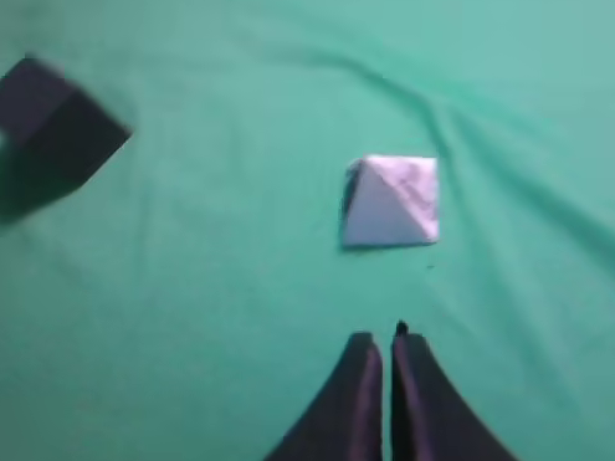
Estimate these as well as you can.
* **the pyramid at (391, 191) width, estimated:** 0.056 m
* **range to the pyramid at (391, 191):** 0.354 m
